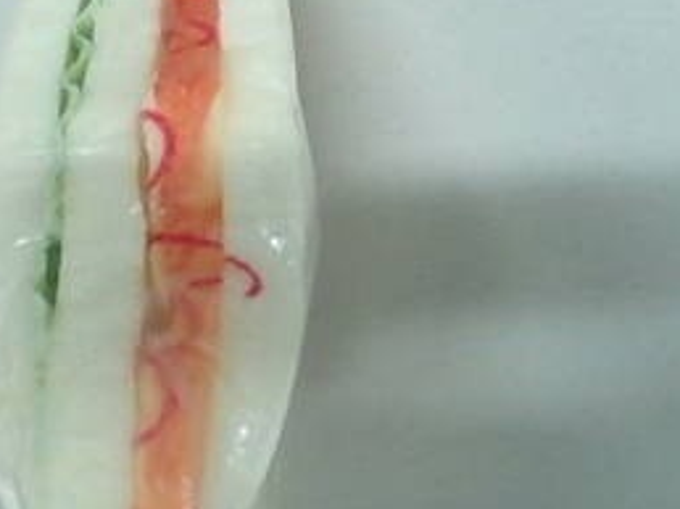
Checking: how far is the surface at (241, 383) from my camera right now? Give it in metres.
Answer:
0.129 m.
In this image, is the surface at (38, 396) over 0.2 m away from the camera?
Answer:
No.
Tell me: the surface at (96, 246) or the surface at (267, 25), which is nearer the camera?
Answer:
The surface at (96, 246).
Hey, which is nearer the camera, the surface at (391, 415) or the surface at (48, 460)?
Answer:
The surface at (48, 460).
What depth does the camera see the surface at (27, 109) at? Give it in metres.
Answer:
0.143 m.
